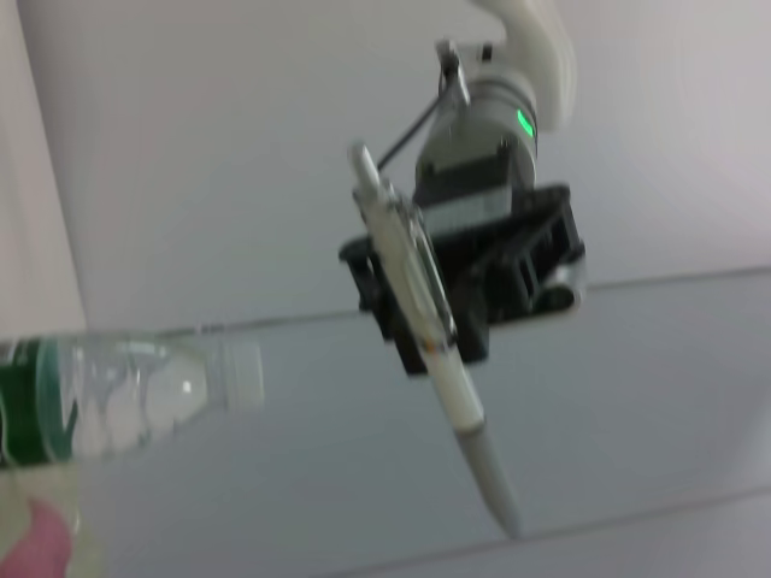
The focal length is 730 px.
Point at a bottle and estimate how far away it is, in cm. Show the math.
Pixel: (81, 396)
Endpoints: (122, 336), (133, 447)
Size in pixels = sqrt((133 - 122)^2 + (447 - 336)^2) = 112 px
Real size ≈ 5.2 cm
Depth = focal length * real size / size in pixels = 730 * 5.2 / 112 = 33.9 cm
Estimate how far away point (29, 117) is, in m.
0.692
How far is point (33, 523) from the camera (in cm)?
40.3
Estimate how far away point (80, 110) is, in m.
0.767
